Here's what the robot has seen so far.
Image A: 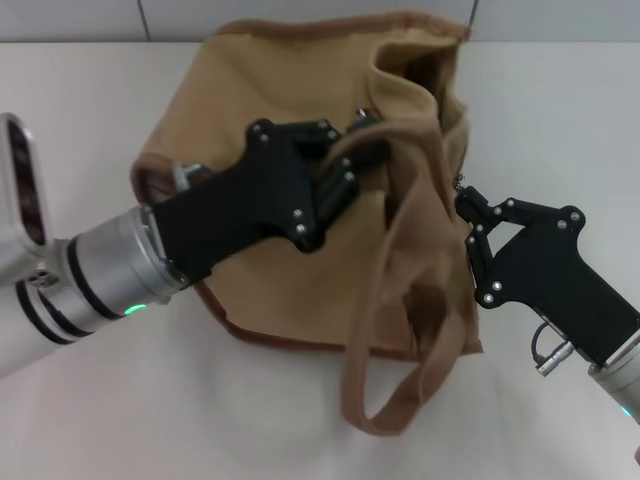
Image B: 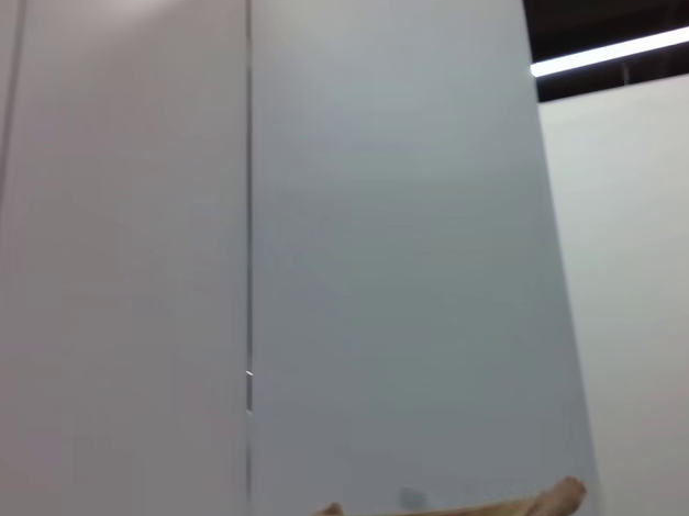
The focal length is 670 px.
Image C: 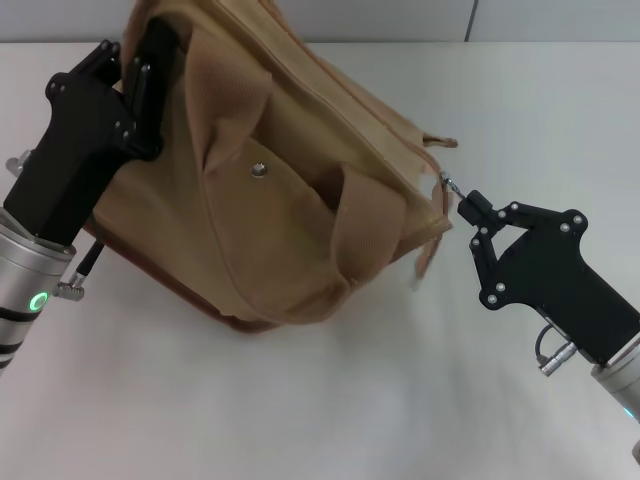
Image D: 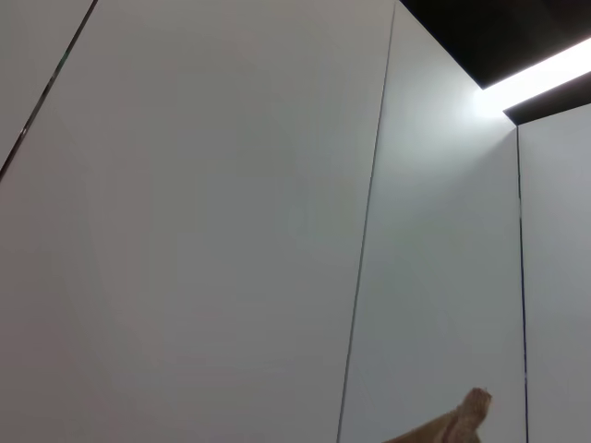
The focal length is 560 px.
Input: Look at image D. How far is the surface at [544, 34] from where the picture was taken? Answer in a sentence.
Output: Looking through the camera, the surface at [544, 34] is about 214.4 centimetres away.
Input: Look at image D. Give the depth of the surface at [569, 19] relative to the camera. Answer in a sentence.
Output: The range from the camera to the surface at [569, 19] is 206.0 centimetres.
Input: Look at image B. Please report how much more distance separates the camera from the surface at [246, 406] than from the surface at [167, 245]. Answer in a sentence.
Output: The surface at [246, 406] is farther from the camera than the surface at [167, 245] by 11.5 centimetres.
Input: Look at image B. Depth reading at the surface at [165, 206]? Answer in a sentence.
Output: The surface at [165, 206] sits 70.9 centimetres from the camera.
